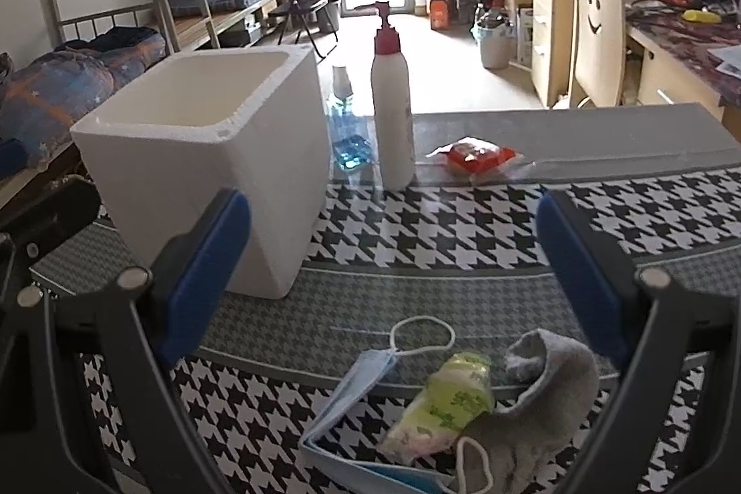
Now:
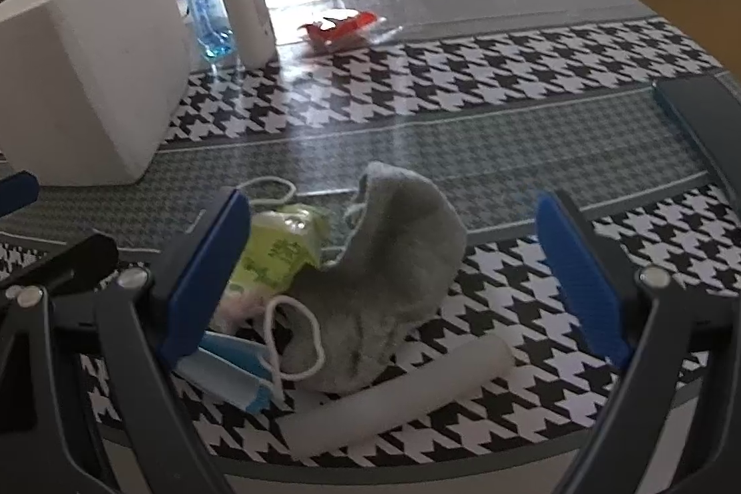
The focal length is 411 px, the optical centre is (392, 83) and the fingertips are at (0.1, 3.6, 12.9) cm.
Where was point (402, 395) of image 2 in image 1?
out of view
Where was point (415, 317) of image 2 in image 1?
[556, 447]
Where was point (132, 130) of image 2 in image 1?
[285, 253]
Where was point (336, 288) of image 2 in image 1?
[496, 425]
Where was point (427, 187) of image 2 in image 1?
[587, 355]
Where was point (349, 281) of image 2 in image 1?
[508, 419]
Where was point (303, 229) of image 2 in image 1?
[483, 384]
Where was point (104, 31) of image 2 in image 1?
[268, 160]
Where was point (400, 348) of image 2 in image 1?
[542, 469]
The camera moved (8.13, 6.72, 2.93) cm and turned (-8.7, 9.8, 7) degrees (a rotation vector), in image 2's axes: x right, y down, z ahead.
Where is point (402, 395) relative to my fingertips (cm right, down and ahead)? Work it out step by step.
In image 1: out of view, so can't triangulate
Depth by eye ≈ 13.7 cm
Right of the camera ≈ 0.4 cm
Down from the camera ≈ 13.3 cm
From the fingertips = (right, down, depth) − fingertips = (0.4, 13.3, 13.7) − (0.1, 3.6, 12.9) = (0.3, 9.7, 0.8) cm
Between the fingers? no
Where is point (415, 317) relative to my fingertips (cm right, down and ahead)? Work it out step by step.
In image 1: (556, 447)
Lens distortion: too large to triangulate
Depth by eye ≈ 17.3 cm
Right of the camera ≈ 1.1 cm
Down from the camera ≈ 11.2 cm
From the fingertips = (right, down, depth) − fingertips = (1.1, 11.2, 17.3) − (0.1, 3.6, 12.9) = (1.0, 7.6, 4.4) cm
Between the fingers? no
